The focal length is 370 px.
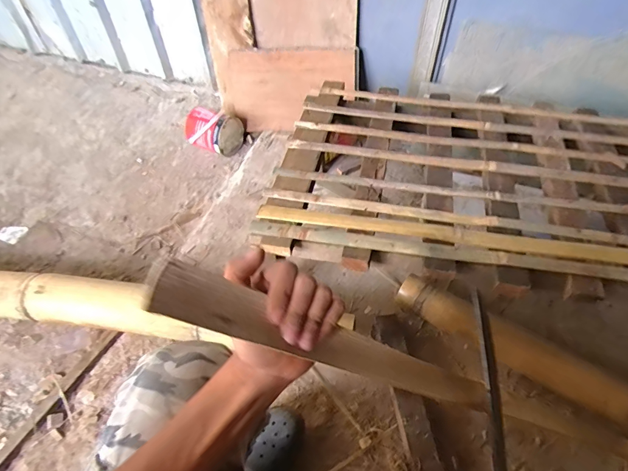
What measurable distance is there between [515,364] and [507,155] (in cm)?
50.3

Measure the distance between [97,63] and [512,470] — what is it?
7.734 ft

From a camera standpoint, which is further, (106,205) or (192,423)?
(106,205)

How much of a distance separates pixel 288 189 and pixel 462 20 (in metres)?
0.862

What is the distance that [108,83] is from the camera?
1796 mm

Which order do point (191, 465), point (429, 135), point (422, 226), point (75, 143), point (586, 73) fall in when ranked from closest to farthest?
point (191, 465) → point (422, 226) → point (429, 135) → point (586, 73) → point (75, 143)

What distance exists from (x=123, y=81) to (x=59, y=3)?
0.462m

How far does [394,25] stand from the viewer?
136.9cm

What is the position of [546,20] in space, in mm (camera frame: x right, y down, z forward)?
(732, -673, 1126)

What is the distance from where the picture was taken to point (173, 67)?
2.029m

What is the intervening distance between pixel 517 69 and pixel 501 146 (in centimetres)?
51.5

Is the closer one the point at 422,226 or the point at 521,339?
the point at 422,226

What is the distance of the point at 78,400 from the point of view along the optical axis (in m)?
0.894

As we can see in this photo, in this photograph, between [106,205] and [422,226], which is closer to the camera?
[422,226]

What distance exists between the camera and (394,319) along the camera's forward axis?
37.16 inches

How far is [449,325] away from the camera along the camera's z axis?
92.3cm

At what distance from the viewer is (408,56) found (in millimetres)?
1444

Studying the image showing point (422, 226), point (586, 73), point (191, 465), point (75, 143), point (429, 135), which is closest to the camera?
point (191, 465)

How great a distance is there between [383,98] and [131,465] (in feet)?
3.455

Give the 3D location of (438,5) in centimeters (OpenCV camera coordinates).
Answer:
(40.3, -73.9, 117.3)

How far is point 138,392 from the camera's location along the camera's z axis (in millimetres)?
395

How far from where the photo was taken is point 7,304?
0.973 m

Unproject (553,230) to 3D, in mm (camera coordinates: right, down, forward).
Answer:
(493, -9, 735)
